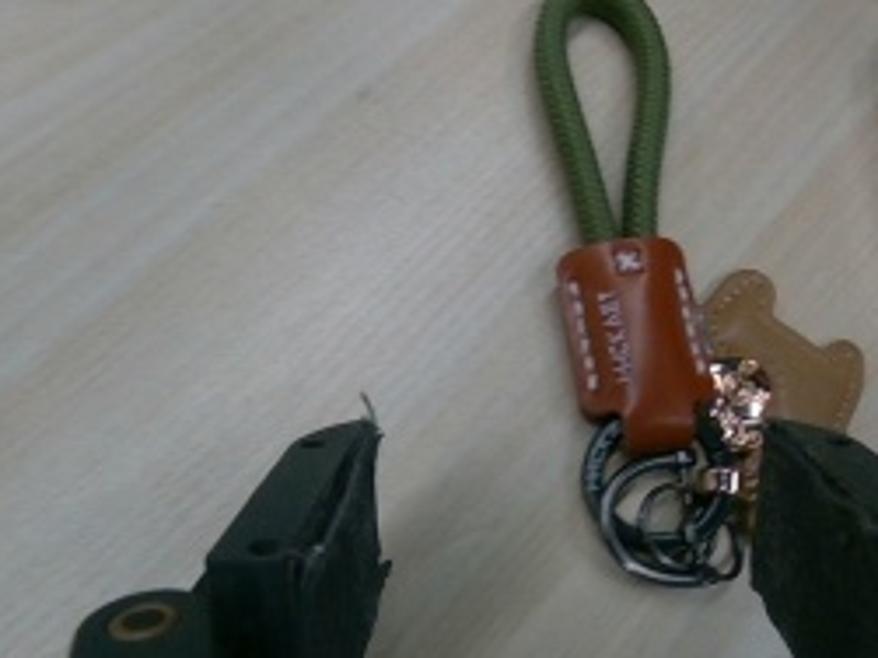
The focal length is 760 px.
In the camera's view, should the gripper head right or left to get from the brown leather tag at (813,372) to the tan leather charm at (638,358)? left
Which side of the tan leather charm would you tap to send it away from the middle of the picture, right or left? left
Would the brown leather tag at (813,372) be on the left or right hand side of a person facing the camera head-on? left
